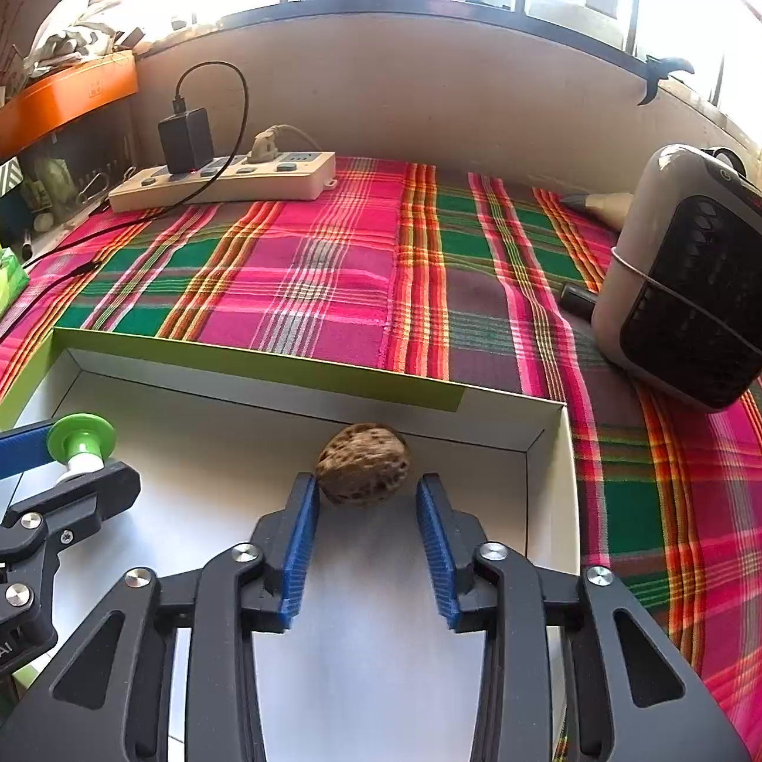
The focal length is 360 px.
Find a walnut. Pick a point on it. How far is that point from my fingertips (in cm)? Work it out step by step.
Where the fingertips would meet: pixel (366, 492), depth ~ 12.9 cm
Walnut: pixel (364, 463), depth ~ 10.7 cm
Forward = object depth - fingertip depth = 10.7 - 12.9 = -2.2 cm
Right of the fingertips ~ -0.1 cm
Down from the fingertips ~ -1.5 cm
Total distance = sqrt(forward**2 + right**2 + down**2) = sqrt((-2.2)**2 + (-0.1)**2 + (-1.5)**2) = 2.7 cm
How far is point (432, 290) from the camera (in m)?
0.201
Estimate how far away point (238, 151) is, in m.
0.387
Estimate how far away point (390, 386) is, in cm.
12.1
